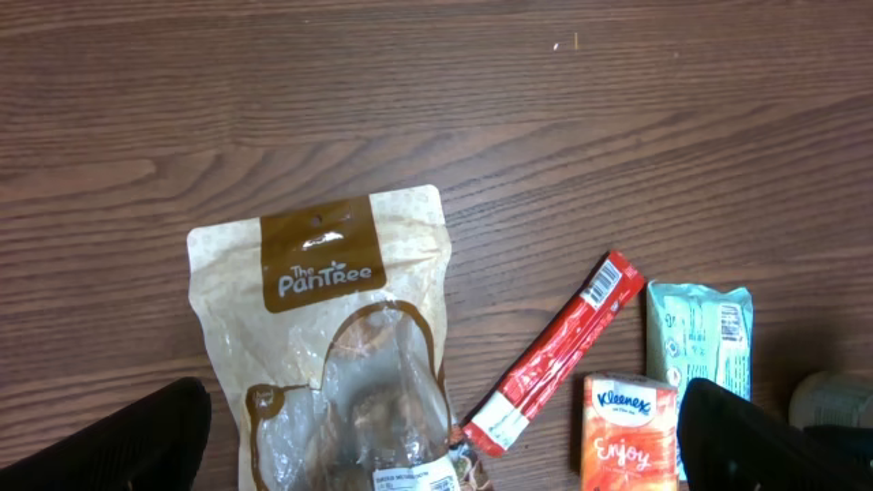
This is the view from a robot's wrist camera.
est. length of the red stick packet at (528, 383): 15.8 cm
the red stick packet at (528, 383) distance from viewpoint: 28.6 cm
the red stick packet at (528, 383) width (real): 3.1 cm
